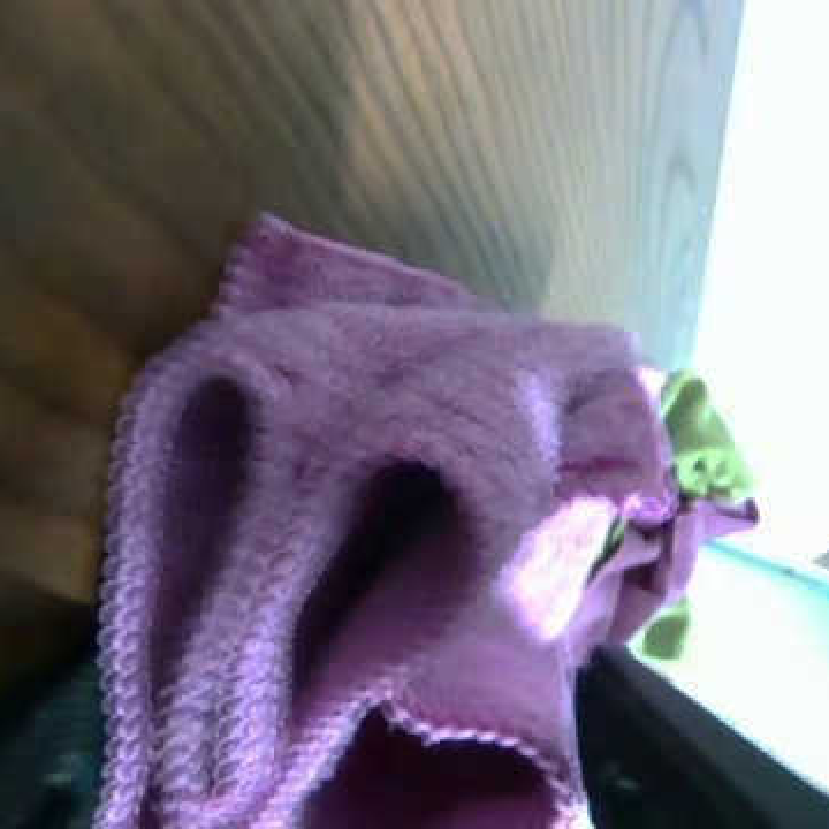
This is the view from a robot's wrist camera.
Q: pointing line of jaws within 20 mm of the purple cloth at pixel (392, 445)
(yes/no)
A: no
